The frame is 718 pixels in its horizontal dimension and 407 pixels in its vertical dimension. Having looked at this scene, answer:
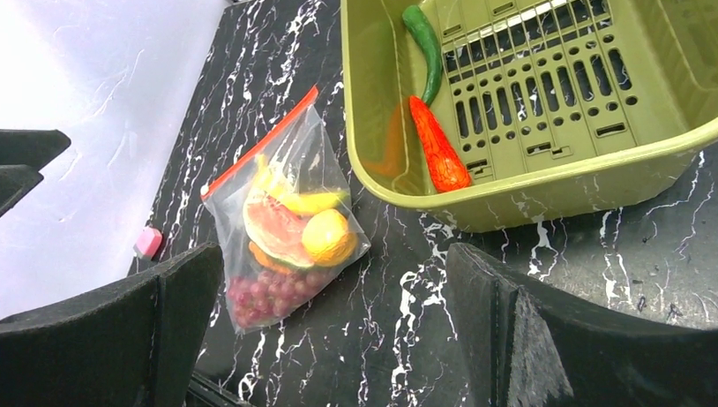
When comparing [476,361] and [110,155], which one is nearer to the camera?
[476,361]

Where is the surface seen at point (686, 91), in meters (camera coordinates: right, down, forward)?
(0.275, -0.094, 0.321)

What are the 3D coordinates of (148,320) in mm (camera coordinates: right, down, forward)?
(-52, 29, 93)

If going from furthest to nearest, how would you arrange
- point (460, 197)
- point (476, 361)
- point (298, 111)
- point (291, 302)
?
point (298, 111)
point (291, 302)
point (460, 197)
point (476, 361)

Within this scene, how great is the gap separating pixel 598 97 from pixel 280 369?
479mm

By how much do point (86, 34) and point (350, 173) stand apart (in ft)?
1.780

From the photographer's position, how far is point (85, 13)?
65.1cm

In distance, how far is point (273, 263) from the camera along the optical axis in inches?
17.99

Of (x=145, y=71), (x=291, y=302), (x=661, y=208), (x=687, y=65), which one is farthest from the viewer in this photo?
(x=145, y=71)

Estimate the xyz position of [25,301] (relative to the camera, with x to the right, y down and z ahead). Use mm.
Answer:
(-563, 165, 630)

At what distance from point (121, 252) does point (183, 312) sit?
75.1cm

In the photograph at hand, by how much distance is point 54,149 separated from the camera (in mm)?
319

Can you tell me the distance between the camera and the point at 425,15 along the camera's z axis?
515 millimetres

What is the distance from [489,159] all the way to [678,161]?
0.581ft

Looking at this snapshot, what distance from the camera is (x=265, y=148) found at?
0.565 meters

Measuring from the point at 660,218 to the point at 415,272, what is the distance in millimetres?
237

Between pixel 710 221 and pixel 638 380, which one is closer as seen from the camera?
pixel 638 380

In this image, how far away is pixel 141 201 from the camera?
75.4 cm

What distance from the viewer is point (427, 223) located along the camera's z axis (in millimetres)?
451

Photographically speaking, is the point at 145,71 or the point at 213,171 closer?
the point at 213,171

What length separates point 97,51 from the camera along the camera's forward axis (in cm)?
67.3

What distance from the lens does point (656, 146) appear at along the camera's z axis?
0.212 m

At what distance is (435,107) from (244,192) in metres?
0.290
